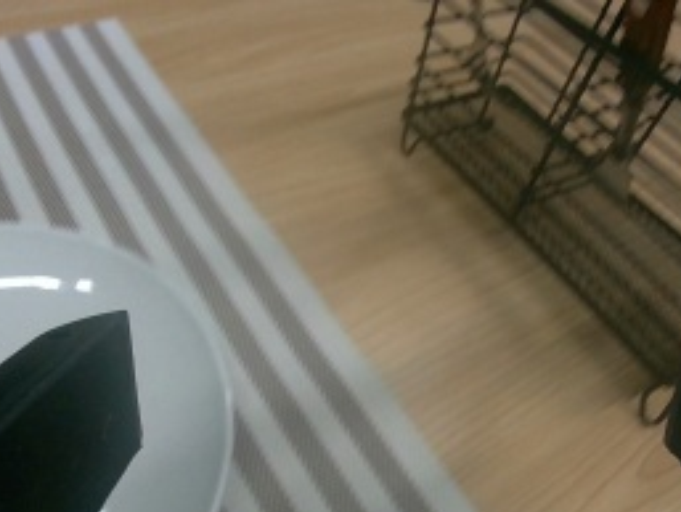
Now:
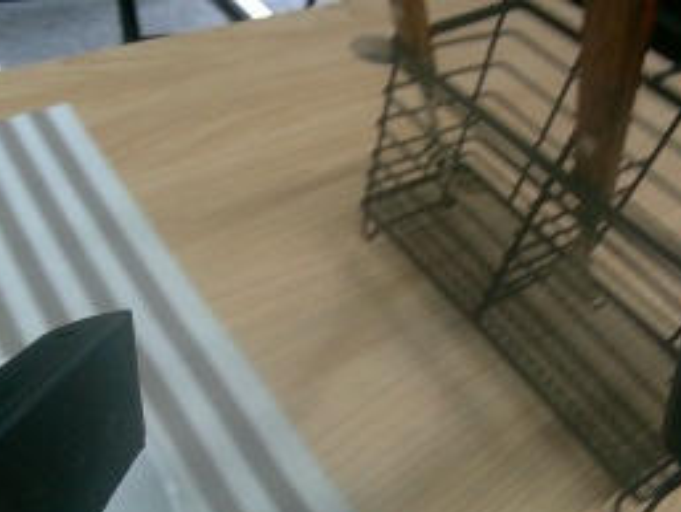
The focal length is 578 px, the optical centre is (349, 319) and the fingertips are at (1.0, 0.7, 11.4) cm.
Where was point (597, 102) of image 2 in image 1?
out of view
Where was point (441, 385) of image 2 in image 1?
[475, 286]
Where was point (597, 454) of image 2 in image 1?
[634, 349]
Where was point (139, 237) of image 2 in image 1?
[185, 140]
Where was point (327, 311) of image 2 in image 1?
[366, 215]
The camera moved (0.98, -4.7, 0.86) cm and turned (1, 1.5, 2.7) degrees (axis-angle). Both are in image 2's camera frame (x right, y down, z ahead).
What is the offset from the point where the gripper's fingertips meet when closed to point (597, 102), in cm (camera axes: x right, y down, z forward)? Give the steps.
In image 1: out of view, so can't triangulate
Estimated depth: about 16.3 cm
Right of the camera = (x - centre x) * depth / focal length = (597 - 349) * 16.3 / 578 = 7.0 cm
Down from the camera = (y - centre y) * depth / focal length = (102 - 319) * 16.3 / 578 = -6.1 cm
Offset = (right, down, depth) - fingertips = (7.0, -6.1, 16.3) - (1.0, 0.7, 11.4) = (6.0, -6.8, 4.9) cm
Between the fingers? no
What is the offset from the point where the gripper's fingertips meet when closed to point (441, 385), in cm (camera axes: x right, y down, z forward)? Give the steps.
In image 1: (475, 286)
Lens distortion: small
With the camera's turn undone = (475, 286) rotated by (-1, -1.5, -2.7) degrees = (458, 291)
Disparity in y = 291 - 385 = -94 px
Pixels from centre = 291 - 319 = -28 px
Depth = (focal length * move down - pixels from centre * move ahead) / disparity = (578 * (-4.7) - (-28) * 0.86) / (-94) = (-2716.6 - (-24.08)) / (-94) = -2692.52 / (-94) = 28.6 cm
Right of the camera = (x - centre x) * depth / focal length = (441 - 349) * 28.6 / 578 = 4.6 cm
Down from the camera = (y - centre y) * depth / focal length = (385 - 319) * 28.6 / 578 = 3.3 cm
Offset = (right, down, depth) - fingertips = (4.6, 3.3, 28.6) - (1.0, 0.7, 11.4) = (3.6, 2.6, 17.2) cm
Between the fingers? no
